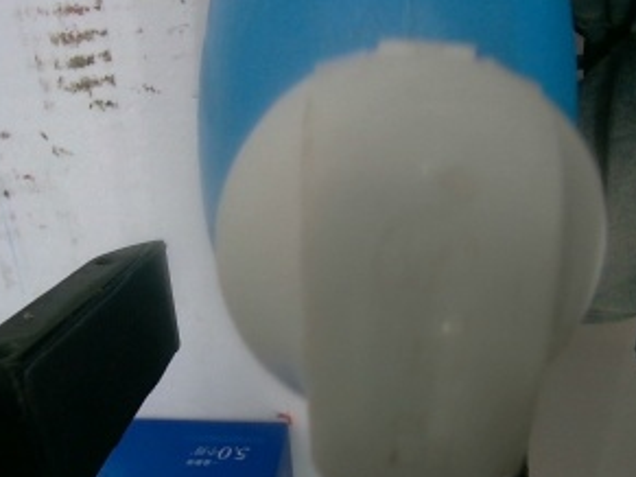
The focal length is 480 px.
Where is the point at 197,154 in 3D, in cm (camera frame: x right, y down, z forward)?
(-6.3, -4.4, 25.8)

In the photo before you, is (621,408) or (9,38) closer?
(9,38)

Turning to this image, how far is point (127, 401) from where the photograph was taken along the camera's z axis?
0.082 m

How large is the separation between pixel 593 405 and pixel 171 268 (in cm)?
112.0

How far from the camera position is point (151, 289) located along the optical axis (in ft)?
0.287

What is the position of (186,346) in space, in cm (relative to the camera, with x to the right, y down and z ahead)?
(-7.8, 6.5, 29.4)

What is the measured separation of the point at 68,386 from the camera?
6.8cm

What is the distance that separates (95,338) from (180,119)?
0.199 m

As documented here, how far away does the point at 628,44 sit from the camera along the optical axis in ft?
1.152

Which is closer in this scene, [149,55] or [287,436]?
[149,55]

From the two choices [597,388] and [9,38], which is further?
[597,388]

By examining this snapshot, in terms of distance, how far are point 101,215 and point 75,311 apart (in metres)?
0.220

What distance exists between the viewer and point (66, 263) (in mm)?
285

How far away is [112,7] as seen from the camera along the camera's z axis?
0.240 metres

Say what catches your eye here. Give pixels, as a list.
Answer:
- white rounded plastic cap (409, 296)

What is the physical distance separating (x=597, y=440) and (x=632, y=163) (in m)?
1.006

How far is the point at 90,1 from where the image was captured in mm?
240

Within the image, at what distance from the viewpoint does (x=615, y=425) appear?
41.59 inches
